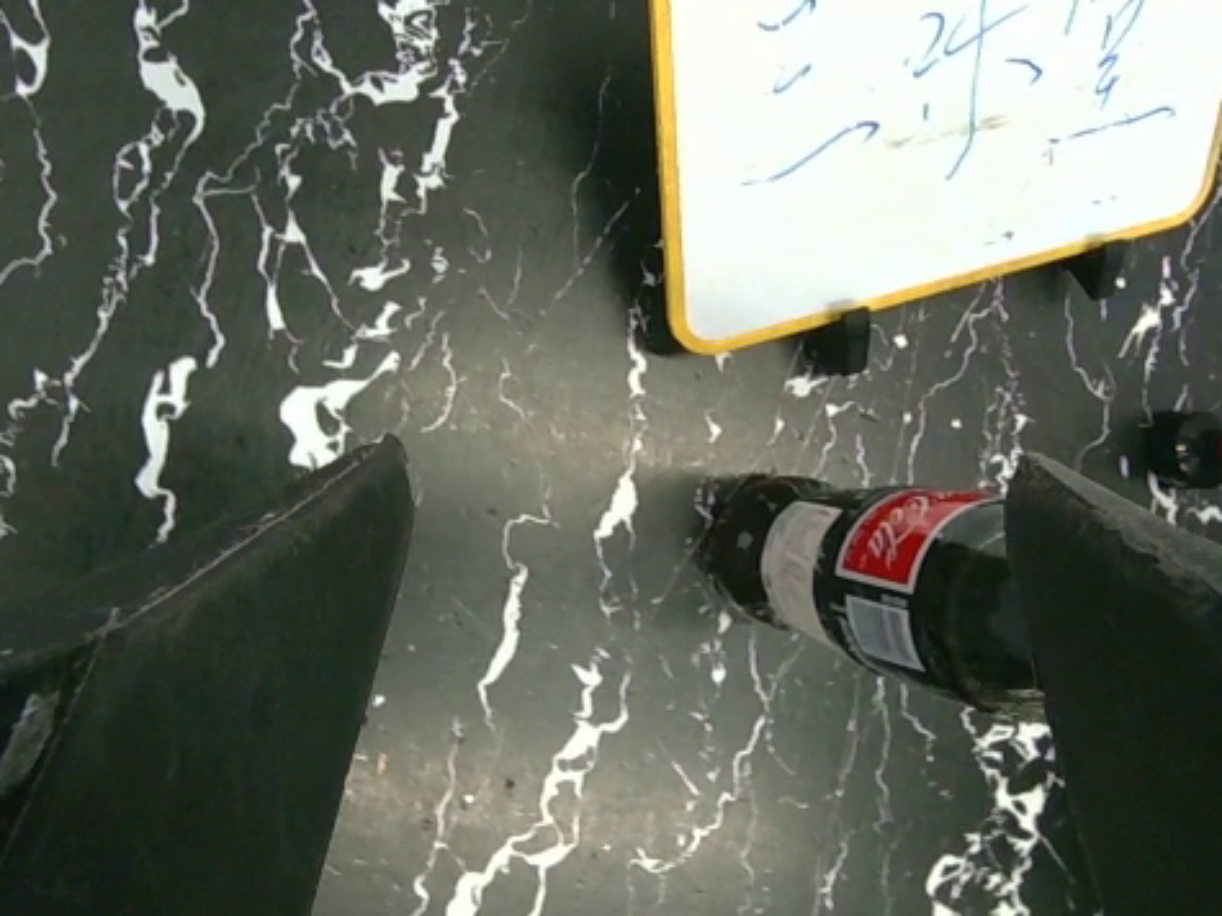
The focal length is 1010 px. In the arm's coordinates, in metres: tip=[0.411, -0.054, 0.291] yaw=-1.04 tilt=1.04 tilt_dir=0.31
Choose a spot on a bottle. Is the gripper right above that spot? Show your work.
Bottle: at (896, 572)
Spot straight below the gripper: (471, 472)
Offset right in the image ~ 0.100 m
Offset up in the image ~ -0.027 m
Image right, in the arm's axes = (cos(yaw), sin(yaw)) = (cos(-1.04), sin(-1.04)) = (0.506, -0.862)
Image up, in the arm's axes = (-sin(yaw), cos(yaw)) = (0.862, 0.506)
Move = offset right * image right + offset up * image up = 0.100 * (0.506, -0.862) + (-0.027) * (0.862, 0.506) = (0.027, -0.100) m
Goal = tip + move = (0.411, -0.054) + (0.027, -0.100) = (0.438, -0.154) m
Length of the move = sqrt(0.027**2 + (-0.100)**2) = 0.104 m
Lined up (within 0.02 m)? 0.104 >= 0.02, so no
